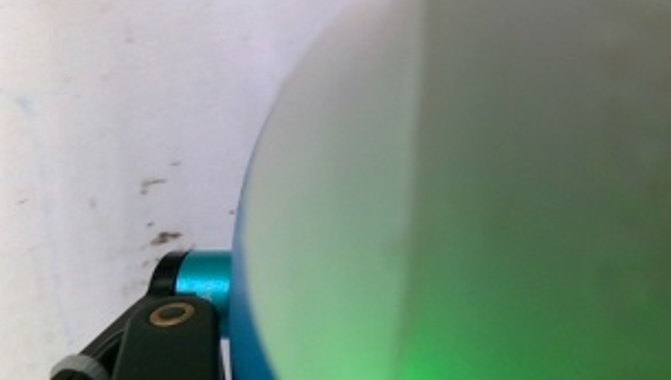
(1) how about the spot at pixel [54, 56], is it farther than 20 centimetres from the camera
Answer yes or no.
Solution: Yes.
